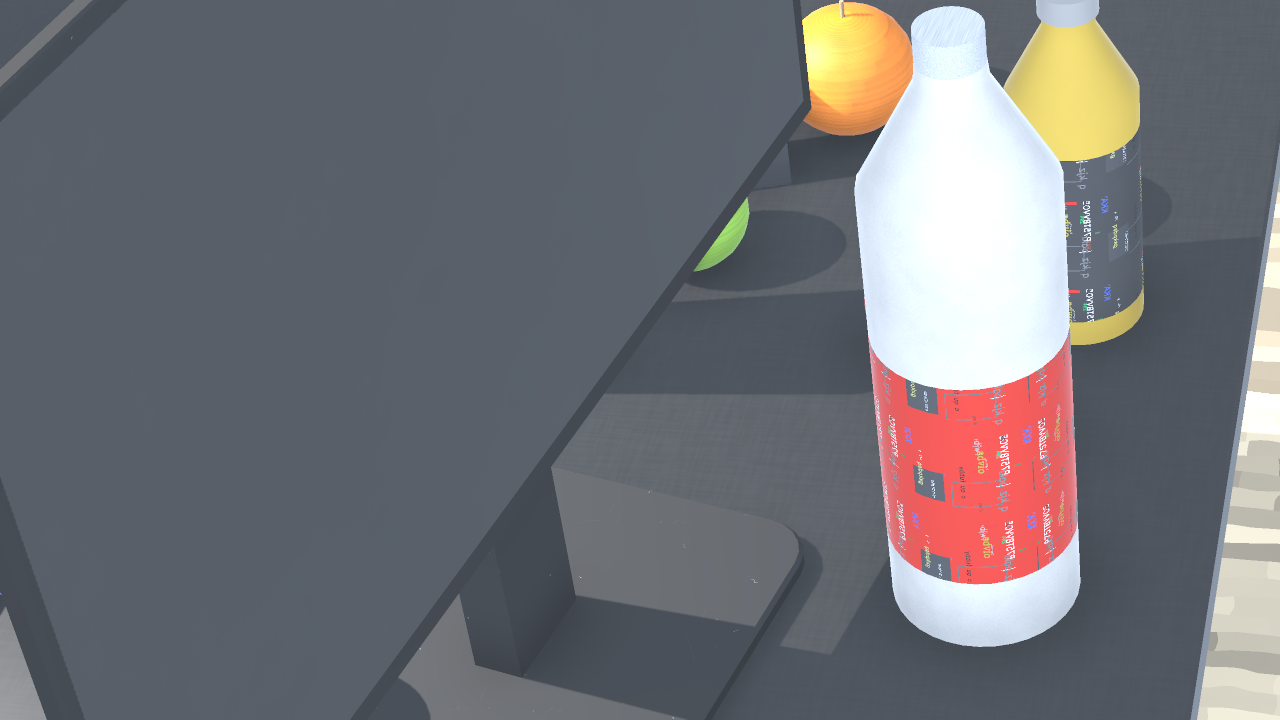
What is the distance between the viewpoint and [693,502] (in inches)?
56.91

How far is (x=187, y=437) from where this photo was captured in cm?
105.6

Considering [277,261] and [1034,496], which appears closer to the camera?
[277,261]

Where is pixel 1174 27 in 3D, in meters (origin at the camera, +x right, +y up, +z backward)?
(0.312, 0.194, -1.727)

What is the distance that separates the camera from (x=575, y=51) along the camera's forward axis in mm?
1268

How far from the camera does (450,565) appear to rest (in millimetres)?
1258

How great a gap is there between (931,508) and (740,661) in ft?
0.39

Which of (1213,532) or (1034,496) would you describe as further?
(1213,532)

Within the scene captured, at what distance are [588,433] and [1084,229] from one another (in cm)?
27.1

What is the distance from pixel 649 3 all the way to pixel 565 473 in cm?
26.6

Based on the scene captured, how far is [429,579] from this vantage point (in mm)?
1244

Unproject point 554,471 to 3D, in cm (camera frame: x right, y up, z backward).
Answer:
(-4.3, -5.6, -147.6)

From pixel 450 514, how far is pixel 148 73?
316 millimetres

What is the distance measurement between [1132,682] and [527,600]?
0.28m

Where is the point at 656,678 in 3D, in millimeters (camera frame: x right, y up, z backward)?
(8, -146, -1356)

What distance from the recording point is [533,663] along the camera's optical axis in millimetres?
1373

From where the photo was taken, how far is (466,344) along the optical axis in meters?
1.23

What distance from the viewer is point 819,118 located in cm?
165.5

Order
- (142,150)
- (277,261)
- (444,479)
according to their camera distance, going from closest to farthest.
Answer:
(142,150), (277,261), (444,479)

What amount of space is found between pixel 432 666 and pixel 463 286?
0.24 m

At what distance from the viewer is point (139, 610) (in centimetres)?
105.1

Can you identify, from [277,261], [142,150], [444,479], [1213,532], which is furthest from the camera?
[1213,532]
